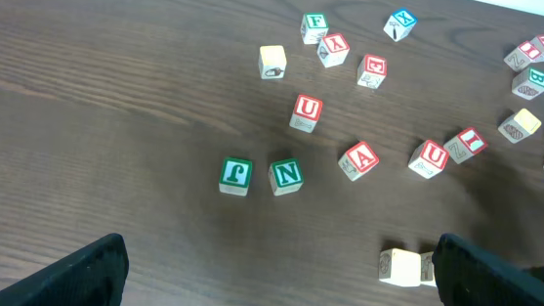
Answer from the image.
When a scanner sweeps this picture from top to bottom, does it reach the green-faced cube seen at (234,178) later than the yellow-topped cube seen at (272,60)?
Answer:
Yes
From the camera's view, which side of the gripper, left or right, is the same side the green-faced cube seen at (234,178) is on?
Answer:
Left
